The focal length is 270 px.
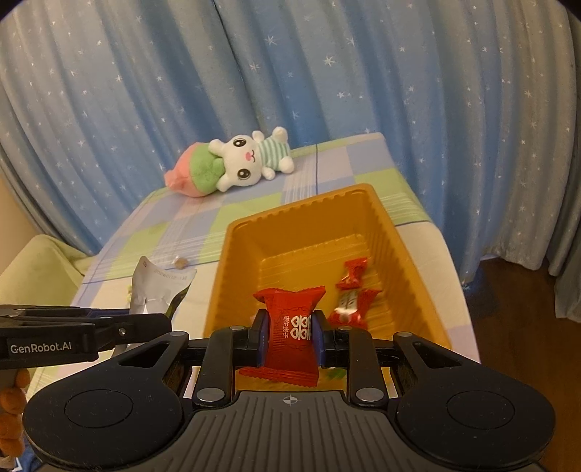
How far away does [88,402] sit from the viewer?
4.4 cm

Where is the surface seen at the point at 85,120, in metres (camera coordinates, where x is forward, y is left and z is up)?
(0.740, 0.784, 0.505)

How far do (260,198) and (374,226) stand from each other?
0.980 feet

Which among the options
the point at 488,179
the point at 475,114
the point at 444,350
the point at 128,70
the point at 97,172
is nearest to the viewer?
the point at 444,350

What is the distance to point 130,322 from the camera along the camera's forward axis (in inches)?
5.25

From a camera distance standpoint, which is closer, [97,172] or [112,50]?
[112,50]

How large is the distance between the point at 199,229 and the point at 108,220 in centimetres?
92.4

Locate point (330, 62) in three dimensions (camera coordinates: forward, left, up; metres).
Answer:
(0.587, -0.109, 0.496)

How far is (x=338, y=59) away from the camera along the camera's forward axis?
1.878 ft

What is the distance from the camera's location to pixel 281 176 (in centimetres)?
60.8

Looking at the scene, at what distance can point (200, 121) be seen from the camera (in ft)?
2.649

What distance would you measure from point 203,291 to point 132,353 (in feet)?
1.139

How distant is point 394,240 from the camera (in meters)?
0.268

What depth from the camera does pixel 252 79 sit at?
0.642m

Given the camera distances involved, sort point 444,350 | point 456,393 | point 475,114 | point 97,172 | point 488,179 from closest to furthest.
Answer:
point 456,393, point 444,350, point 475,114, point 488,179, point 97,172

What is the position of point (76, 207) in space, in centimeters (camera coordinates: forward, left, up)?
(104.8, 106.8, 22.1)

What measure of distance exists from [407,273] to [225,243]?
0.786 ft

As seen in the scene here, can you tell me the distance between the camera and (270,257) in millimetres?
412

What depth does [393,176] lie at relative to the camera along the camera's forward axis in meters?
0.468

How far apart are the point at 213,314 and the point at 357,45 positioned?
68.3 centimetres

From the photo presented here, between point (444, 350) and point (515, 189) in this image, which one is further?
point (515, 189)

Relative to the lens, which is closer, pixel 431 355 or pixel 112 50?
pixel 431 355

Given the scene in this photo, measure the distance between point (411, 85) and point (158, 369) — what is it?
34.02 inches
